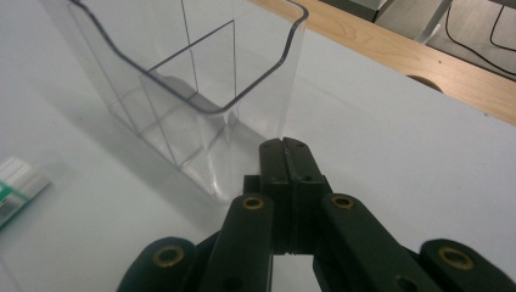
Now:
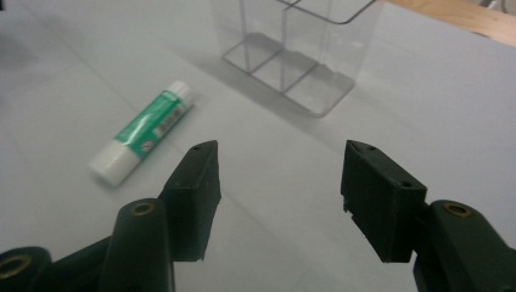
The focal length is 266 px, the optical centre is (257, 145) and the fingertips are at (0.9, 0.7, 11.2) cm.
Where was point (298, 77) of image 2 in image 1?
[197, 149]
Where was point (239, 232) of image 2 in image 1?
out of view
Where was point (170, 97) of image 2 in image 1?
out of view
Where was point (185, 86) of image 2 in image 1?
[25, 166]
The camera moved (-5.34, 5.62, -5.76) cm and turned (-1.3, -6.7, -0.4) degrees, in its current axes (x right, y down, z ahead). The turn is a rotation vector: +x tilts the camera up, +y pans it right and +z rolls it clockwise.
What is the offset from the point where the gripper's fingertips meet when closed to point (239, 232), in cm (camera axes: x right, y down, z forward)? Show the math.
In image 1: out of view, so can't triangulate
Depth: about 17.5 cm
Right of the camera = (x - centre x) * depth / focal length = (239 - 257) * 17.5 / 266 = -1.2 cm
Down from the camera = (y - centre y) * depth / focal length = (232 - 145) * 17.5 / 266 = 5.7 cm
From the fingertips = (right, down, depth) - fingertips = (-1.2, 5.7, 17.5) - (0.9, 0.7, 11.2) = (-2.1, 5.0, 6.3) cm
Between the fingers? no
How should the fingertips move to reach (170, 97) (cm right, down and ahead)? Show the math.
In image 1: out of view, so can't triangulate
Depth: about 21.1 cm
Right of the camera = (x - centre x) * depth / focal length = (170 - 257) * 21.1 / 266 = -6.9 cm
Down from the camera = (y - centre y) * depth / focal length = (97 - 145) * 21.1 / 266 = -3.8 cm
From the fingertips = (right, down, depth) - fingertips = (-6.9, -3.8, 21.1) - (0.9, 0.7, 11.2) = (-7.8, -4.5, 9.9) cm
Between the fingers? no
